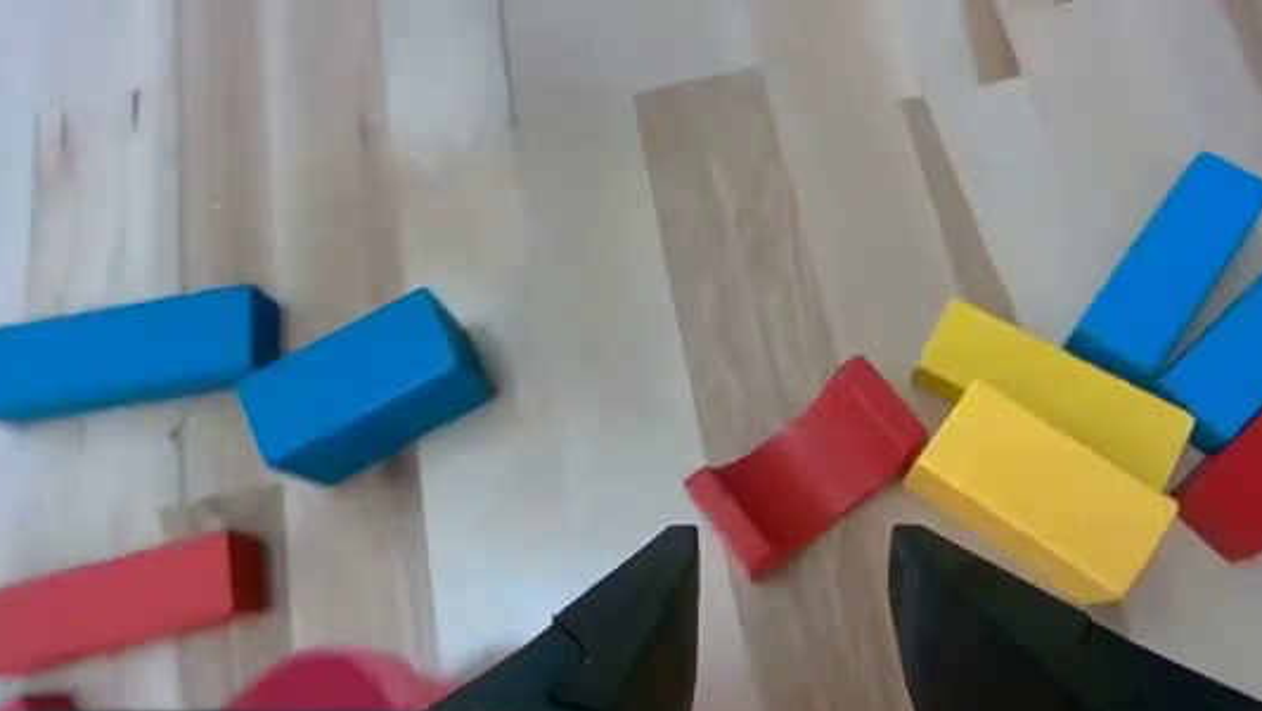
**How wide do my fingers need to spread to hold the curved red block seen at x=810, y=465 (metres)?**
0.03 metres

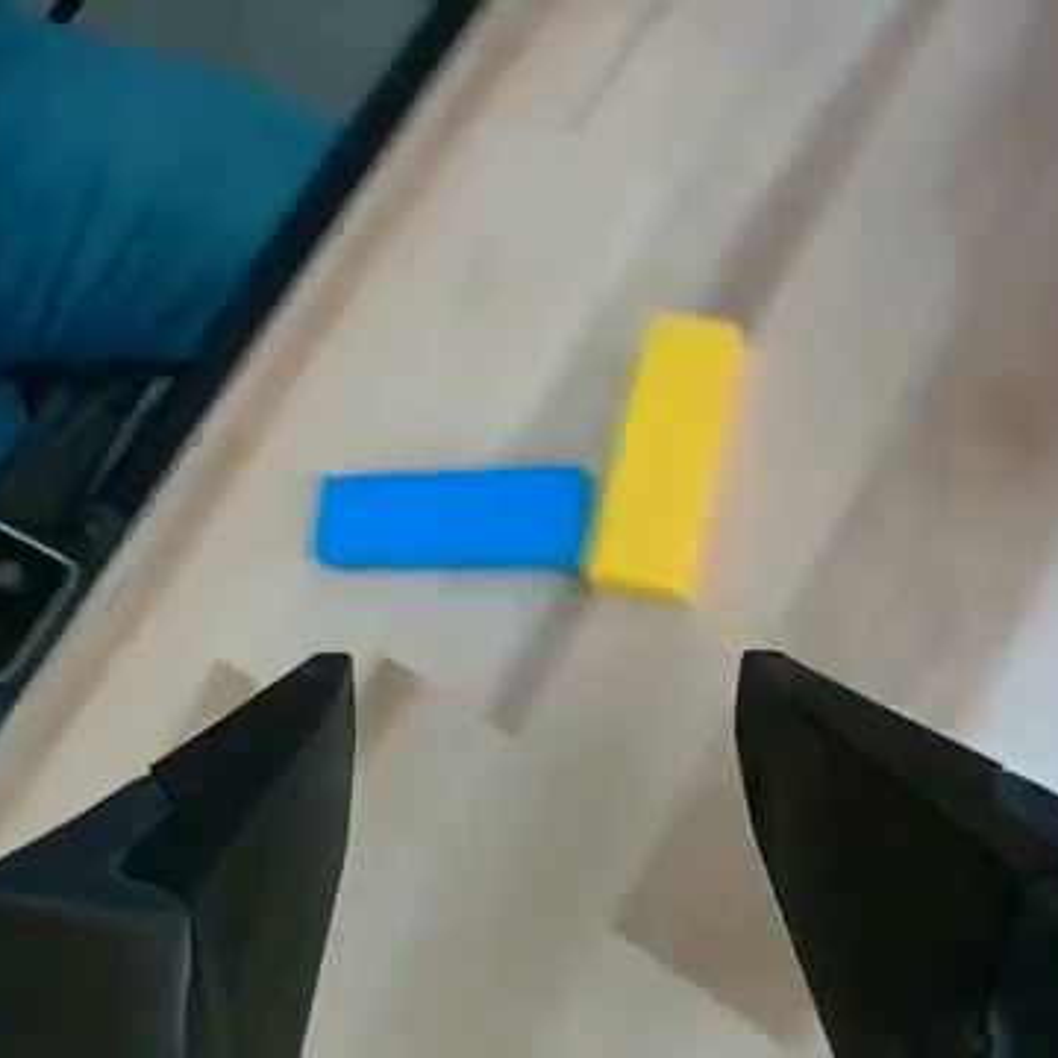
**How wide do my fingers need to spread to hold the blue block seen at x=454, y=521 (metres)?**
0.03 metres

